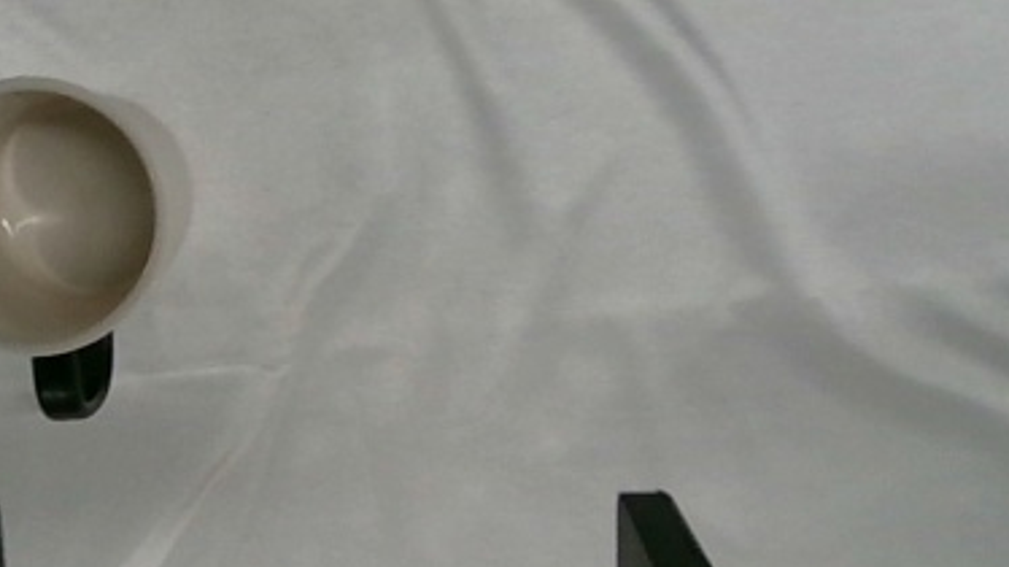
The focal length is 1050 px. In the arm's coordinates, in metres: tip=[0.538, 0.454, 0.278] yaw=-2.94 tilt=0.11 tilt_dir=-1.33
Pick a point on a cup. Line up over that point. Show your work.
Cup: pixel (44, 193)
Going straight down, the gripper lands at: (356, 269)
Error right in the picture ≈ -0.131 m
Error up in the picture ≈ 0.035 m
Picture right, in the arm's axes = (cos(yaw), sin(yaw)) = (cos(-2.94), sin(-2.94)) = (-0.980, -0.200)
Picture up, in the arm's axes = (-sin(yaw), cos(yaw)) = (0.200, -0.980)
Move = error right × picture right + error up × picture up = -0.131 × (-0.980, -0.200) + 0.035 × (0.200, -0.980) = (0.135, -0.008) m
New position = tip + move = (0.538, 0.454) + (0.135, -0.008) = (0.673, 0.446) m
Length of the move = √(0.135² + (-0.008)²) = 0.135 m
Already lined up (within 0.02 m)? 0.135 ≥ 0.02, so no
